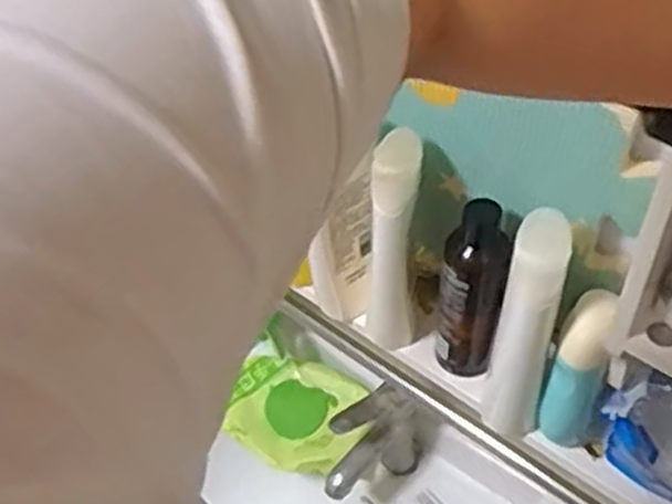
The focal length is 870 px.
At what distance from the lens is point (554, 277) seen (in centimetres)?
59.6

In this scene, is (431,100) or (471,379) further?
(471,379)

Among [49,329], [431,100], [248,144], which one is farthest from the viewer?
[431,100]

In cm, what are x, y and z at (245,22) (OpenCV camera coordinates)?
(-1.9, -4.9, 18.3)

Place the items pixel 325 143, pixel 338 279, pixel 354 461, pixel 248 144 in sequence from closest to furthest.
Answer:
pixel 248 144 < pixel 325 143 < pixel 338 279 < pixel 354 461

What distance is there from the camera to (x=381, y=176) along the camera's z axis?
2.167 feet

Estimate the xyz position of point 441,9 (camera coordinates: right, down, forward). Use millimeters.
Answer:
(27, -61, 219)

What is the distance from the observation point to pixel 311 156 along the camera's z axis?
197 mm

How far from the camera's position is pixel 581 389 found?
2.213 ft

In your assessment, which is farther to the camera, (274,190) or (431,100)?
(431,100)

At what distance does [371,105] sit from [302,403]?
3.038ft

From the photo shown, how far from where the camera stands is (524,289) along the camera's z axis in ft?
2.008

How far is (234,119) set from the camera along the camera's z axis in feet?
0.584

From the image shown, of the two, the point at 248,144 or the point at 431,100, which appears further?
the point at 431,100

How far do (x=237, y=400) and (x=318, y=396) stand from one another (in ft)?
0.355

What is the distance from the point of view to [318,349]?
1.149m

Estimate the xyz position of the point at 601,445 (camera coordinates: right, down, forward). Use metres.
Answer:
(0.221, 0.161, 0.729)

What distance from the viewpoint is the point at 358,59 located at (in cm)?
20.4

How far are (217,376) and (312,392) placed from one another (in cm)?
92.4

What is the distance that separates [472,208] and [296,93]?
0.494 metres

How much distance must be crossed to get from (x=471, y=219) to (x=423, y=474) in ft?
1.673

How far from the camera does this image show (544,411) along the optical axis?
709 mm

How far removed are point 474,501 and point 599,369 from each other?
1.500ft
